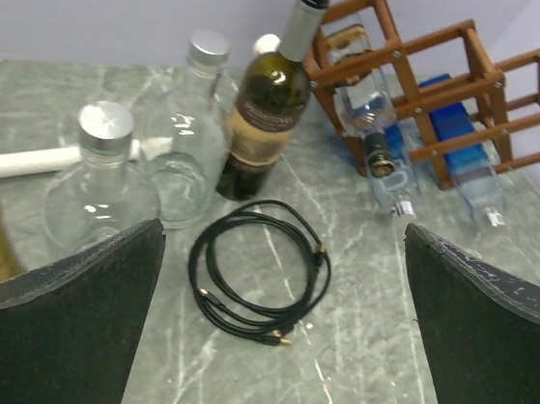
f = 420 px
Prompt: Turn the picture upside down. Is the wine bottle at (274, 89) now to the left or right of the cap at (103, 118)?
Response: left

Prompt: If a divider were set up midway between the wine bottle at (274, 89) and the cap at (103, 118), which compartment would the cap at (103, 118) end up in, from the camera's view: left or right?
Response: left

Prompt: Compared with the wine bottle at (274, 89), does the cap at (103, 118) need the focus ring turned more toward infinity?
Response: no

